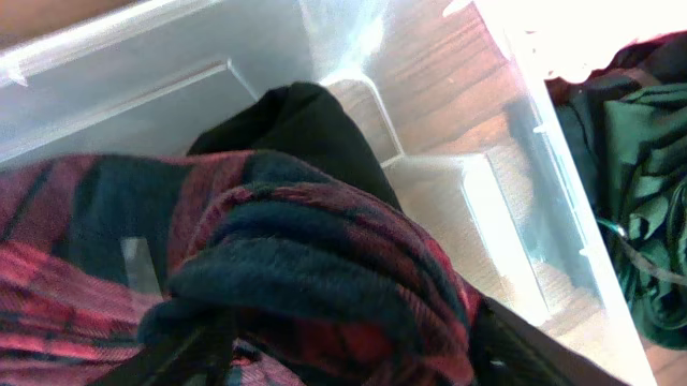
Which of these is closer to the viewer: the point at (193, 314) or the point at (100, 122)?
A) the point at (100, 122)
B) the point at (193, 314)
B
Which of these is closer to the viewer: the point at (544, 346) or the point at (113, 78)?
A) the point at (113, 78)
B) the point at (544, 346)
B
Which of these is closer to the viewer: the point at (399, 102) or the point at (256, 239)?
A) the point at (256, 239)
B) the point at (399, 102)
A
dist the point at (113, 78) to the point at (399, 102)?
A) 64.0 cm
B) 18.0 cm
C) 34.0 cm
B
